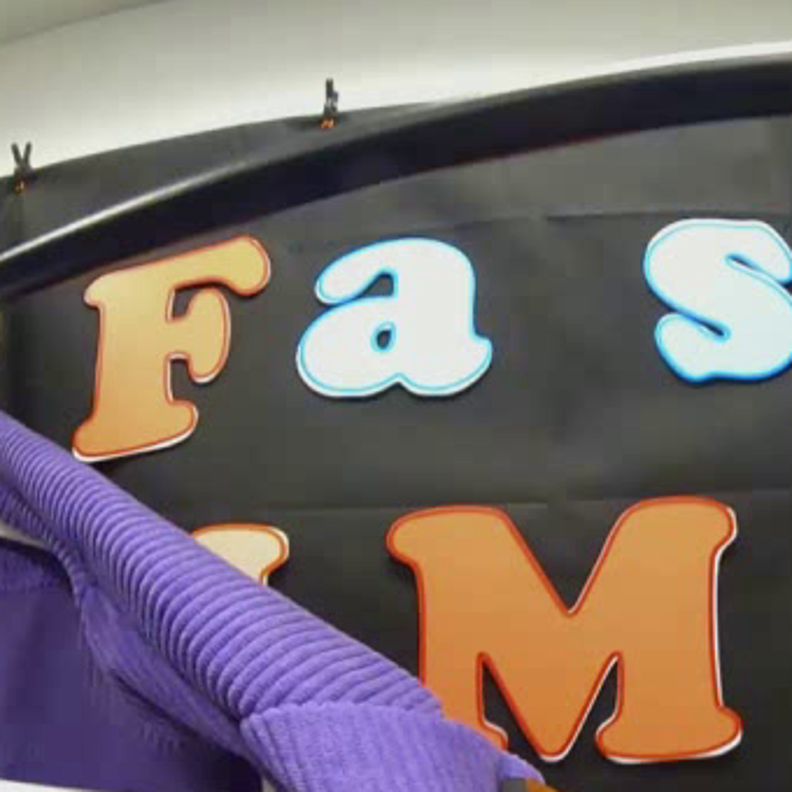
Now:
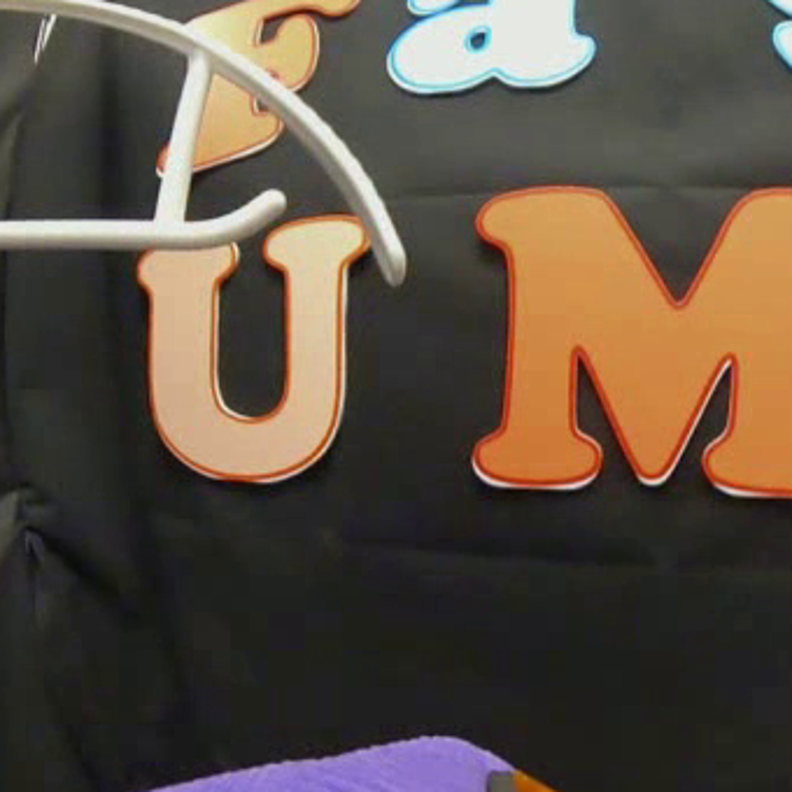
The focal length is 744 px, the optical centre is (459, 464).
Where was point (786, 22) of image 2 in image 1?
[667, 315]
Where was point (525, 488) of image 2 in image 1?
hidden
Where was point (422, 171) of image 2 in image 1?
[334, 481]
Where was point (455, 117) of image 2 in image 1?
[362, 424]
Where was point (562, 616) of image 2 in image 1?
out of view
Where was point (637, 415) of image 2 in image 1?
[536, 707]
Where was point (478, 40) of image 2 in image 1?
[384, 339]
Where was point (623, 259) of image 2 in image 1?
[519, 573]
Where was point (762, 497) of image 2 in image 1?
[649, 762]
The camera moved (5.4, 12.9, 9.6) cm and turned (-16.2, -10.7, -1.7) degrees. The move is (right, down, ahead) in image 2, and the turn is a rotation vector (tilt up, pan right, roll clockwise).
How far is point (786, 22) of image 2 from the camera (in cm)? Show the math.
Same point in image 1: (667, 315)
Lens distortion: too large to triangulate
Depth by eye: about 62.3 cm
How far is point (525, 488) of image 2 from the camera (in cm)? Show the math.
Same point in image 1: hidden, so can't triangulate
Depth by eye: about 70.0 cm
